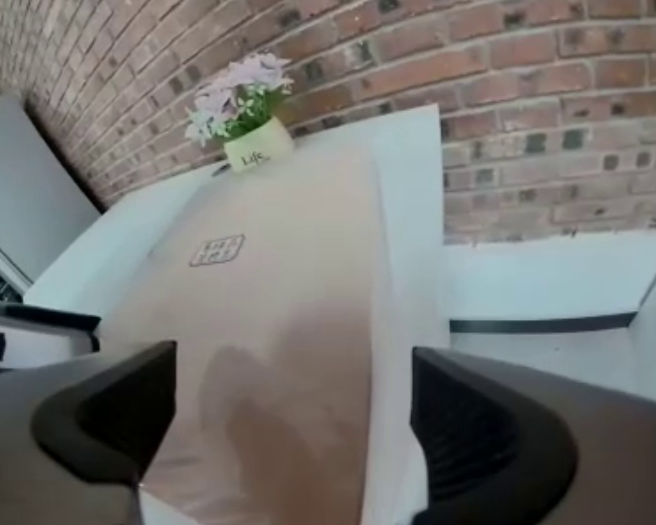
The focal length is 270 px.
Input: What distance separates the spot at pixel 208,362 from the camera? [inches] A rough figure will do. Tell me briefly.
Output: Depth: 5 inches.
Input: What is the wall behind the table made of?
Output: The wall has a reddish brick pattern.
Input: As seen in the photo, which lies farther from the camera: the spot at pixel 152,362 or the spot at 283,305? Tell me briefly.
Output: Probably the spot at 283,305.
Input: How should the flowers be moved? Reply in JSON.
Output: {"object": "potted flowers", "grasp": "hold the pot by its sides", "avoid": "squeezing the petals", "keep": "upright"}
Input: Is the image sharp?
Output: No, the image is somewhat soft and blurry, with wide-angle distortion.
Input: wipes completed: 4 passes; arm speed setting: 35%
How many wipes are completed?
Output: 4 passes have been completed.
